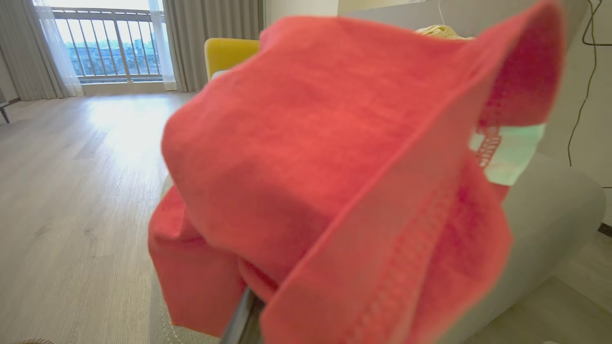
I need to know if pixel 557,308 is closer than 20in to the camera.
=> No.
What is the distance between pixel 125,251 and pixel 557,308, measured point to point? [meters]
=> 1.299m.
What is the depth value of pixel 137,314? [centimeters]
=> 58.3cm.
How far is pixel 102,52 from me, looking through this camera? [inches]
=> 117.0in.
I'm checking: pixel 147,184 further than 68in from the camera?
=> No.
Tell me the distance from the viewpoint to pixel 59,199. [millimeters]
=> 987mm.
